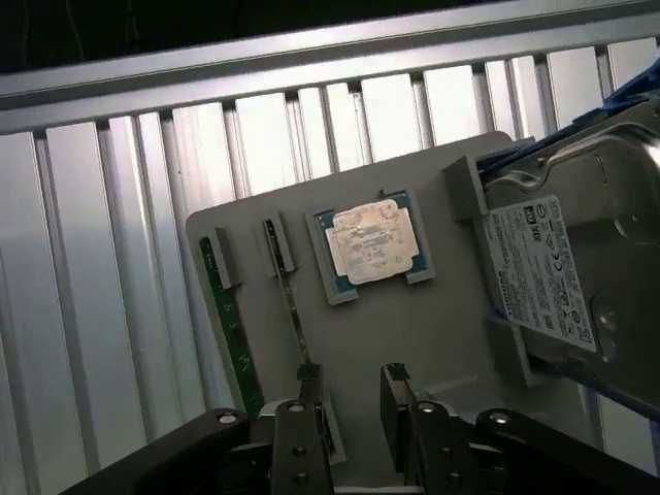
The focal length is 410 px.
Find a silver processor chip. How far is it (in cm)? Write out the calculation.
Pixel: (368, 242)
Edges: (331, 253), (412, 231)
Apparent span = √((412 − 331)² + (253 − 231)²) = 84 px
Physical span ≈ 4.8 cm
Depth = focal length × physical span / apparent span = 410 × 4.8 / 84 = 23.4 cm
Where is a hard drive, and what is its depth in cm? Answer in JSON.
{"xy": [562, 278], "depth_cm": 16.1}
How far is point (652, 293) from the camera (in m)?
0.119
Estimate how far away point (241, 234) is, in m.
0.247
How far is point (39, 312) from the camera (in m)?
0.251
